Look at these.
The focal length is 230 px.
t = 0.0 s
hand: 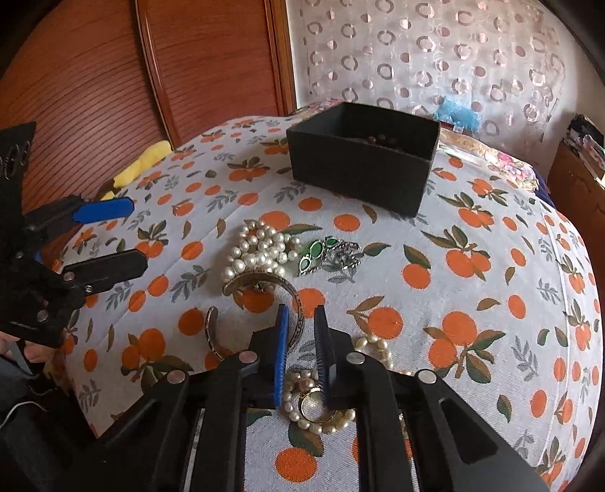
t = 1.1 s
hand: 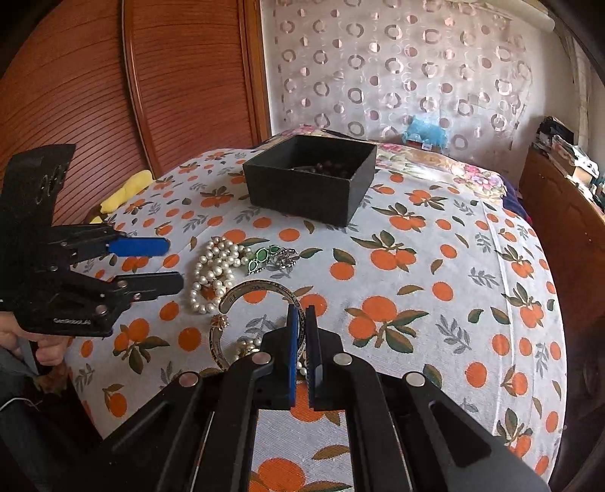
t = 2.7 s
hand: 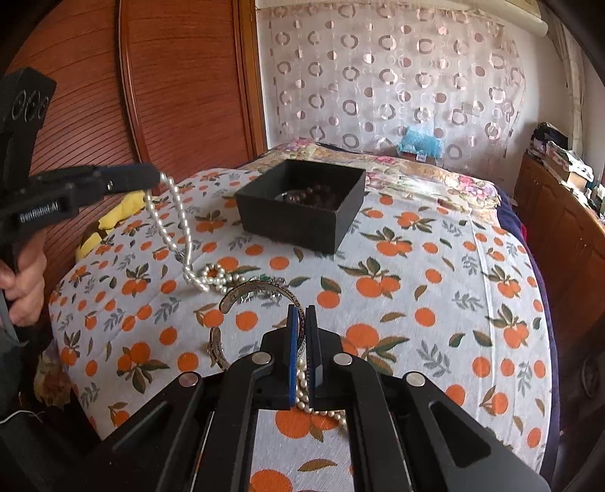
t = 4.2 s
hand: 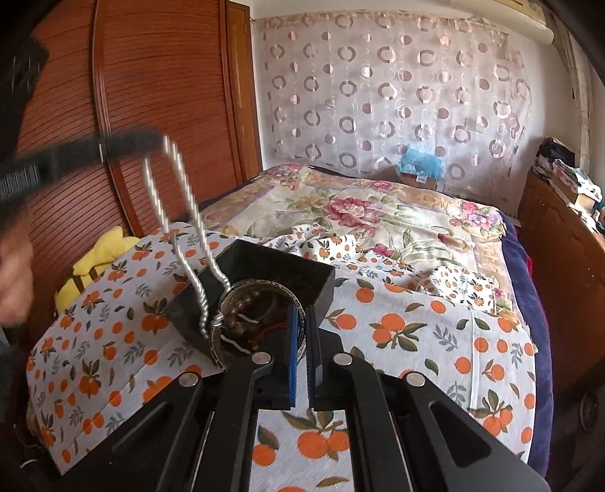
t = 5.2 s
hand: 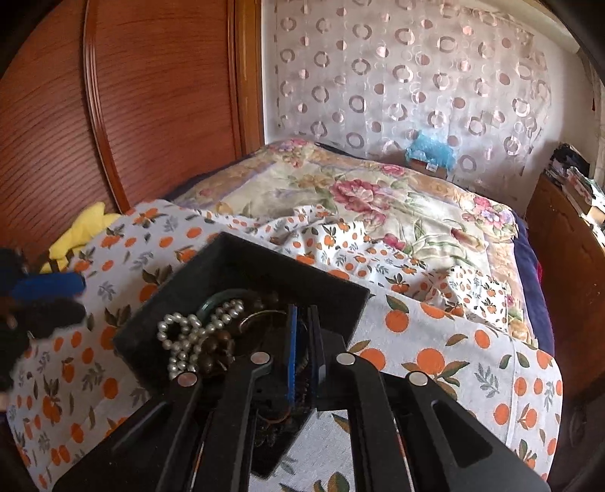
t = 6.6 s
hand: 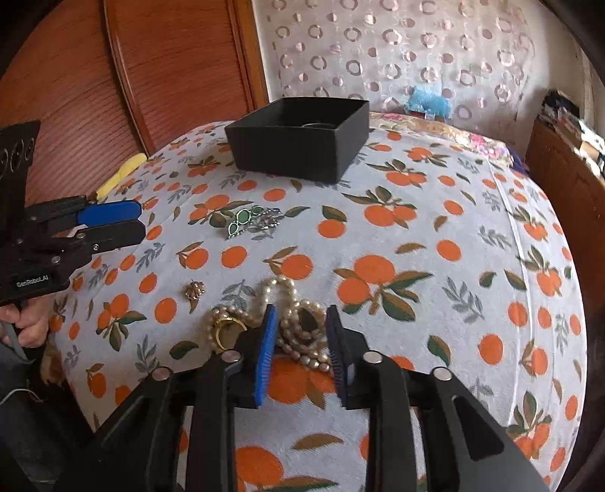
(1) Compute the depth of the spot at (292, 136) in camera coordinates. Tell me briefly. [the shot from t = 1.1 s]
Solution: 315 mm or so.
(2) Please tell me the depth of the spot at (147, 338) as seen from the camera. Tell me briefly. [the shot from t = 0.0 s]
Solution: 133 mm from the camera.
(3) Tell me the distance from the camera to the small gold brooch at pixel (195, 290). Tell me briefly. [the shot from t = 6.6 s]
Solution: 153 mm from the camera.
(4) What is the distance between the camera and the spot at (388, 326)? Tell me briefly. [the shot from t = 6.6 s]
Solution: 123 mm or so.
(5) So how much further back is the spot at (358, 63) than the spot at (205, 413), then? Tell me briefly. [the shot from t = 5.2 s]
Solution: I'd say 1202 mm.
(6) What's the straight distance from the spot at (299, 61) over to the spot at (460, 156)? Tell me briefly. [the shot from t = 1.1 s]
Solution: It's about 1649 mm.
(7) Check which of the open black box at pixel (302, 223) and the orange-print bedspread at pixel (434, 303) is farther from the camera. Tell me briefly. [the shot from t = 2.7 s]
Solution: That's the open black box.
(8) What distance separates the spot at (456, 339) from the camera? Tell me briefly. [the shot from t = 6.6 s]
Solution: Around 109 mm.
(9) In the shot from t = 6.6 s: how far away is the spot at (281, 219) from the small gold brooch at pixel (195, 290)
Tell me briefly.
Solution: roughly 89 mm
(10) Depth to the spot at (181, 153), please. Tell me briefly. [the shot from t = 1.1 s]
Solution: Somewhere near 881 mm.
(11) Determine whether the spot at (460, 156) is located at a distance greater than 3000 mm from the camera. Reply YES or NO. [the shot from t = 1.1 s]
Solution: NO
